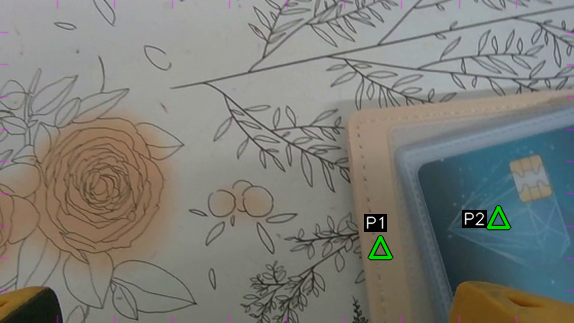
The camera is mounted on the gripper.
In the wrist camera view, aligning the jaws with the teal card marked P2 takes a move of 66 mm to the right and 9 mm up.
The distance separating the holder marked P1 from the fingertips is 44 mm.
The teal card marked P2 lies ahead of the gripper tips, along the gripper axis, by 22 mm.
